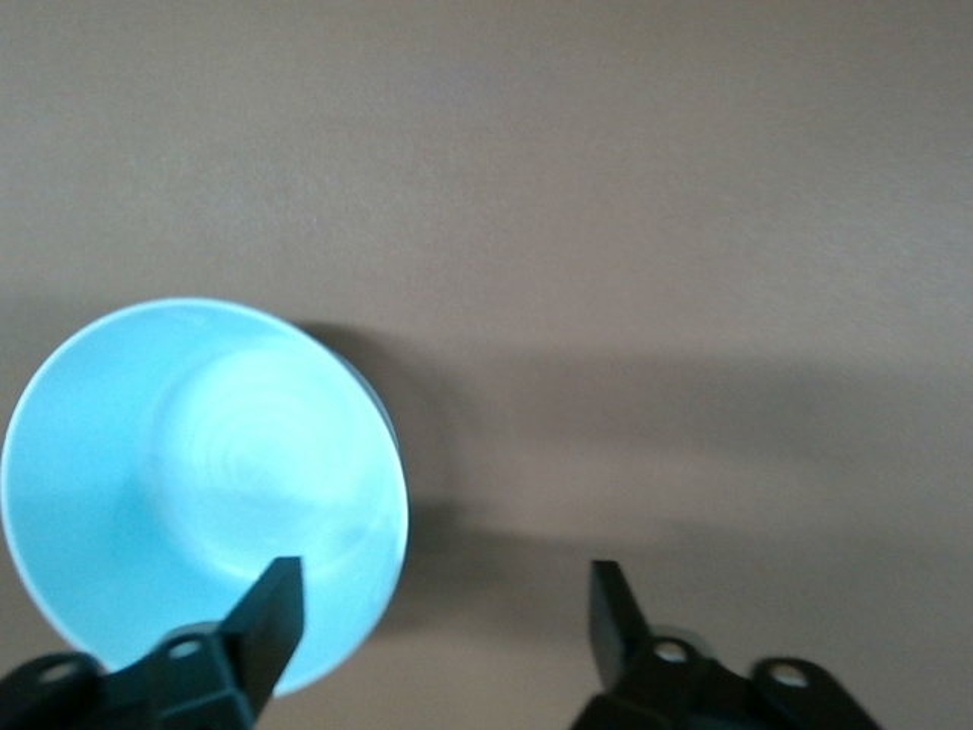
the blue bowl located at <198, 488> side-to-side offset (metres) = 0.092 to the left
